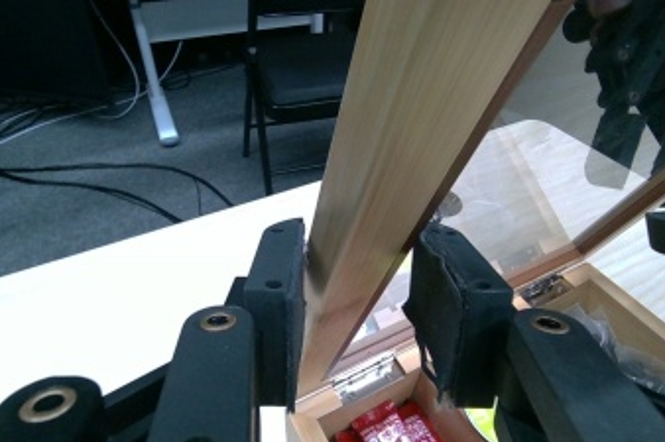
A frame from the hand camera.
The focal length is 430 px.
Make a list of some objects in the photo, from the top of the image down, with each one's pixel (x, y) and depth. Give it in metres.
1. black chair: [296, 77], 1.137 m
2. clear plastic wrapper: [597, 323], 0.265 m

